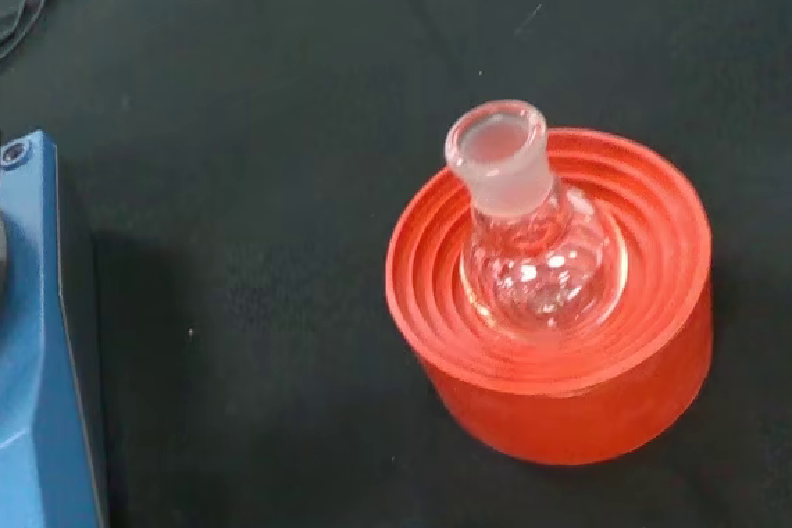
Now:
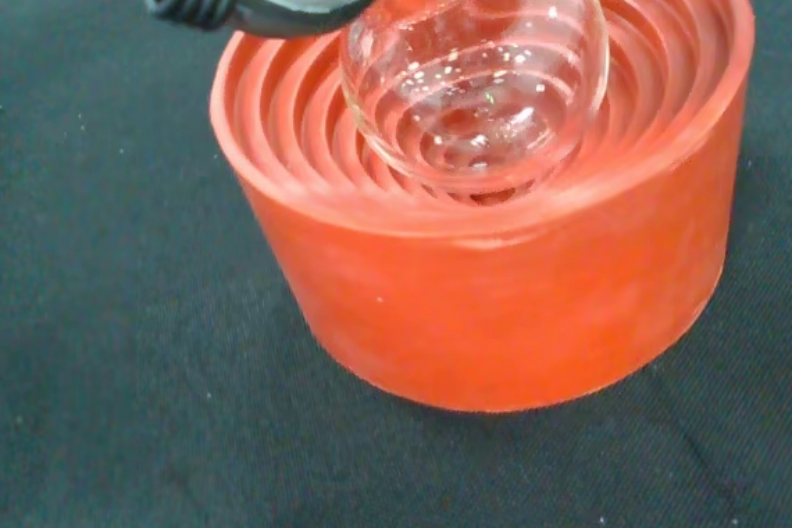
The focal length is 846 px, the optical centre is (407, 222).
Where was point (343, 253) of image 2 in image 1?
[483, 397]
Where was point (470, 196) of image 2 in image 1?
[549, 344]
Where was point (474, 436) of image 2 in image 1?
[563, 481]
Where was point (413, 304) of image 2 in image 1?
[524, 420]
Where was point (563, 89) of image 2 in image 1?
[599, 285]
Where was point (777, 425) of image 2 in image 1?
[743, 467]
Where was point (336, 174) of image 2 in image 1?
[463, 328]
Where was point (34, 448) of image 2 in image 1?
[292, 498]
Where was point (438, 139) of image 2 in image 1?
[526, 310]
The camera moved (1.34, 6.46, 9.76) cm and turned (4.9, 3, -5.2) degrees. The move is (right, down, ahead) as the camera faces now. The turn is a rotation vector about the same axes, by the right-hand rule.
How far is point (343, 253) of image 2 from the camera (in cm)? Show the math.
Same point in image 1: (483, 397)
Lens distortion: small
Corrected for the turn = (483, 397) rotated by (-4.9, -3, 5.2) degrees = (420, 478)
Parallax in y = 478 − 253 = 225 px
Pixels from centre = 478 − 222 = 256 px
Depth = (focal length × move down − pixels from centre × move ahead) ÷ parallax = (846 × 6.46 − 256 × 9.76) ÷ 225 = (5465.16 − 2498.56) ÷ 225 = 2966.6 ÷ 225 = 13.2 cm
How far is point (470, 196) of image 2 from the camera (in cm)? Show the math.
Same point in image 1: (549, 344)
Lens distortion: small
Corrected for the turn = (549, 344) rotated by (-4.9, -3, 5.2) degrees = (491, 428)
Parallax in y = 428 − 196 = 232 px
Pixels from centre = 428 − 222 = 206 px
Depth = (focal length × move down − pixels from centre × move ahead) ÷ parallax = (846 × 6.46 − 206 × 9.76) ÷ 232 = (5465.16 − 2010.56) ÷ 232 = 3454.6 ÷ 232 = 14.9 cm
